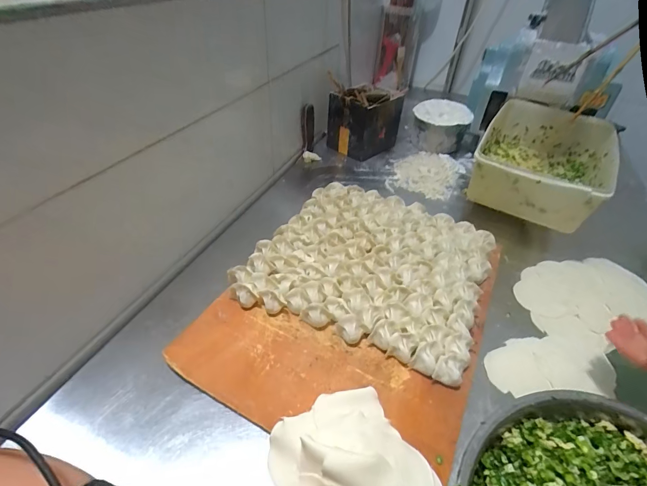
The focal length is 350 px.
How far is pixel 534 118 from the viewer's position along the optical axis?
0.782 m

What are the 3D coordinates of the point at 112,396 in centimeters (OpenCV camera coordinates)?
(-25.2, 18.3, 41.8)

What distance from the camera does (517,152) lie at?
789mm

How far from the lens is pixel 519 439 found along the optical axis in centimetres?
33.6

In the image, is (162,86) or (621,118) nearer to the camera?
(162,86)

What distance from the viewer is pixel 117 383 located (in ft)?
1.412

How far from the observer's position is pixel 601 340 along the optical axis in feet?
1.621

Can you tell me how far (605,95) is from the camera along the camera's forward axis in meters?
0.706

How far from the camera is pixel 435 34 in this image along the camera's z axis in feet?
3.823

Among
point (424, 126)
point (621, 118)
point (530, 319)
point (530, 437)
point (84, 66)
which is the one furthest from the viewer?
point (621, 118)

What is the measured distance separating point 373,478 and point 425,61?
1.266m

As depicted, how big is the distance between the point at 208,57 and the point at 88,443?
2.436ft

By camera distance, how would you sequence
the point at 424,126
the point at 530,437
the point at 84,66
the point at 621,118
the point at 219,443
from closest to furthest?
1. the point at 530,437
2. the point at 219,443
3. the point at 84,66
4. the point at 424,126
5. the point at 621,118

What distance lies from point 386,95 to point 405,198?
238 mm

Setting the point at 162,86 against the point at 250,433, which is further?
the point at 162,86

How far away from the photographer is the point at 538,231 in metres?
0.859

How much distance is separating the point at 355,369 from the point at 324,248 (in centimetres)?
20.6

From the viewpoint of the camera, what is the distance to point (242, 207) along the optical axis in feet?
2.315

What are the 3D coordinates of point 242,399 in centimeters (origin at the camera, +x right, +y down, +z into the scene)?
(-9.5, 18.3, 41.1)

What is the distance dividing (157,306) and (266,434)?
26.5cm

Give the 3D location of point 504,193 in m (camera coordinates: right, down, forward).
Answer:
(0.310, -0.085, 0.601)

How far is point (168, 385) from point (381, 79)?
1112mm

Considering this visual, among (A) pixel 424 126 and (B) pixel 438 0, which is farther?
(B) pixel 438 0
